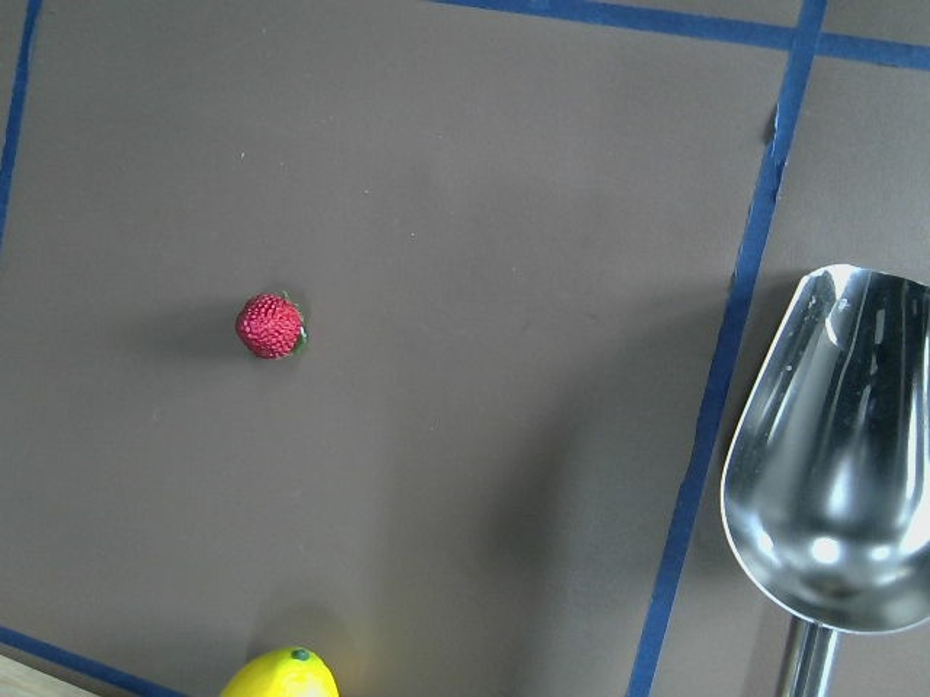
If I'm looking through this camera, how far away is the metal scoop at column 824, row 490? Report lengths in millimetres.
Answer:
276 mm
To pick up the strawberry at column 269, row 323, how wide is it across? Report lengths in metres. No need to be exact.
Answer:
0.03 m
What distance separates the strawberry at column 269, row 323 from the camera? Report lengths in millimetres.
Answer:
325 mm
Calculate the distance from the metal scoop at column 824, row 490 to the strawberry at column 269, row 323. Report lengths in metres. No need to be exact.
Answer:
0.26 m
